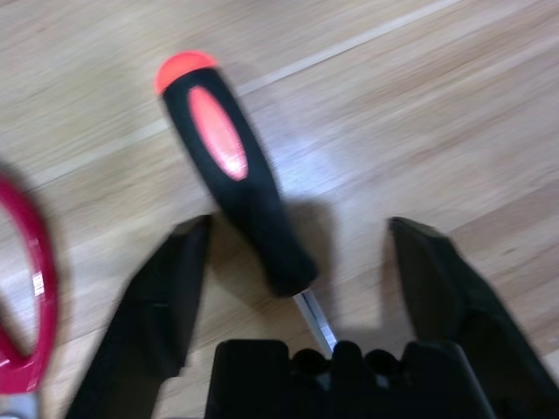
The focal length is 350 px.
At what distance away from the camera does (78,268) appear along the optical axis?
126 mm

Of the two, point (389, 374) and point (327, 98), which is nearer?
point (389, 374)

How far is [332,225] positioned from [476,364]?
0.062 metres

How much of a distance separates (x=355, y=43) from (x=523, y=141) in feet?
0.240

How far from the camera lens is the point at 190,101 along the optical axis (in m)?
0.105

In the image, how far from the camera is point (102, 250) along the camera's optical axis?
0.126 meters

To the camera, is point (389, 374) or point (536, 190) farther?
point (536, 190)

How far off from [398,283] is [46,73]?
0.152 metres

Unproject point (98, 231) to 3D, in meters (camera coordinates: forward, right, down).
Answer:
(0.126, -0.066, 0.008)

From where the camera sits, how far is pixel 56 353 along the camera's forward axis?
0.412 ft

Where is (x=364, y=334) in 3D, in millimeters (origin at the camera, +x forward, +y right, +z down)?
(124, 31, 45)

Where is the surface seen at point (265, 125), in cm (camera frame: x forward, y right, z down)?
(12.7, -0.5, -3.1)

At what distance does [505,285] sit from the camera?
0.125 m

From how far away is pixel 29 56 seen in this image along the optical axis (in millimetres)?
128

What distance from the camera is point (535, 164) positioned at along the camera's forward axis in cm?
12.7

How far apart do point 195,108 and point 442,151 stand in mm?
90

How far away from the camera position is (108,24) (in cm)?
12.8

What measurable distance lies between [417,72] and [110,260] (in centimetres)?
13.4

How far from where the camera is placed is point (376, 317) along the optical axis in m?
0.124

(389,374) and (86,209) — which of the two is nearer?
(389,374)

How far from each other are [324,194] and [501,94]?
0.253 feet
